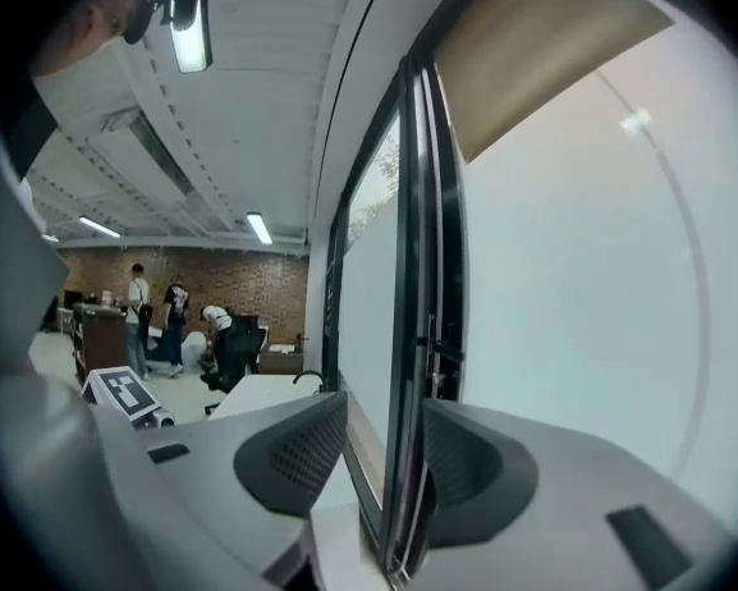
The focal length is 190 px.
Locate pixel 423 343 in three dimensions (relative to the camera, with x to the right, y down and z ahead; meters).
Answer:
(0.135, 0.118, 0.449)

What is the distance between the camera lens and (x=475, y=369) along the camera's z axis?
0.347 m

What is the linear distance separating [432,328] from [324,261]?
315.2 centimetres

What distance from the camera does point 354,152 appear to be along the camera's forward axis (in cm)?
152.9

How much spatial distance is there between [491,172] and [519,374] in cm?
41.3

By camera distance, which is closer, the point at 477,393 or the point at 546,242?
the point at 546,242

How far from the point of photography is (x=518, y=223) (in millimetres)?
276

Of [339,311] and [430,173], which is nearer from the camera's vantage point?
[430,173]

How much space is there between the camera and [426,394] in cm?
43.6

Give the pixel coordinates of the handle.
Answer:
(438,349)

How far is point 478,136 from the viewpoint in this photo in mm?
341

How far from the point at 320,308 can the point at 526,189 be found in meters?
3.334

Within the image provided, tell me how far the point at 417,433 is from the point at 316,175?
235.6cm

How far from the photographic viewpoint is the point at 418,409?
432 mm

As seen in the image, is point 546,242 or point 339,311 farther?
point 339,311

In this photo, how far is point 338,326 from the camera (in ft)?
7.394

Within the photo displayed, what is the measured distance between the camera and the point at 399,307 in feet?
1.657

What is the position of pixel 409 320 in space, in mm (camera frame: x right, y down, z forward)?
(103, 63, 473)
